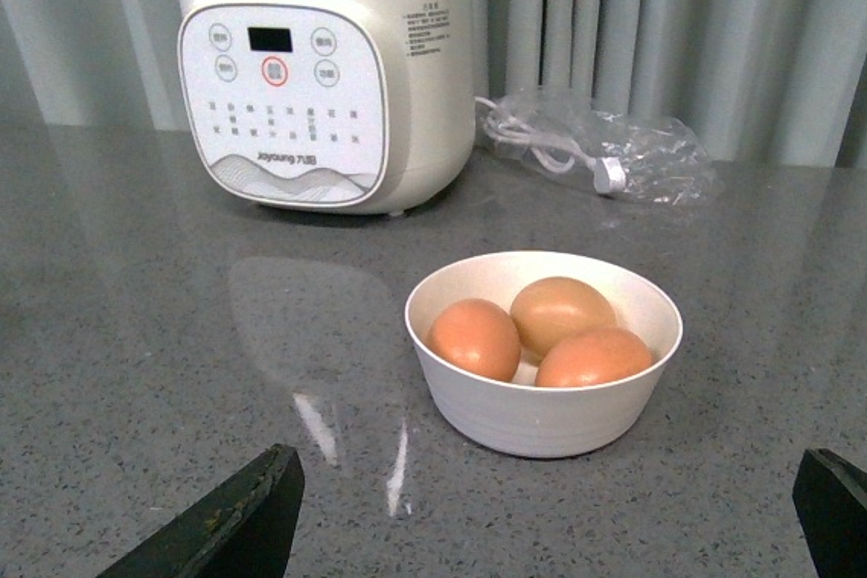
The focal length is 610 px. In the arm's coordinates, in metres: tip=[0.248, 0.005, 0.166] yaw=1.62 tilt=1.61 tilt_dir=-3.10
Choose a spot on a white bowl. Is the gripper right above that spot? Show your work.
White bowl: at (515, 418)
Going straight down, the gripper lands: below the picture
Gap right in the picture ≈ 0.001 m
Gap up in the picture ≈ 0.107 m
Picture right, in the arm's axes = (cos(yaw), sin(yaw)) = (cos(1.62), sin(1.62)) = (-0.049, 0.999)
Picture up, in the arm's axes = (-sin(yaw), cos(yaw)) = (-0.999, -0.049)
Move = gap right × picture right + gap up × picture up = 0.001 × (-0.049, 0.999) + 0.107 × (-0.999, -0.049) = (-0.107, -0.004) m
New position = tip + move = (0.248, 0.005) + (-0.107, -0.004) = (0.141, 0.001) m
Distance to move = √((-0.107)² + (-0.004)²) = 0.107 m
Lined up (within 0.02 m)? 0.107 ≥ 0.02, so no
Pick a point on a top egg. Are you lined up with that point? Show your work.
Top egg: at (553, 308)
Going straight down, the gripper lands: below the picture
Gap right in the picture ≈ 0.020 m
Gap up in the picture ≈ 0.172 m
Picture right, in the arm's axes = (cos(yaw), sin(yaw)) = (cos(1.62), sin(1.62)) = (-0.049, 0.999)
Picture up, in the arm's axes = (-sin(yaw), cos(yaw)) = (-0.999, -0.049)
Move = gap right × picture right + gap up × picture up = 0.020 × (-0.049, 0.999) + 0.172 × (-0.999, -0.049) = (-0.173, 0.012) m
New position = tip + move = (0.248, 0.005) + (-0.173, 0.012) = (0.075, 0.017) m
Distance to move = √((-0.173)² + 0.012²) = 0.173 m
Lined up (within 0.02 m)? 0.173 ≥ 0.02, so no
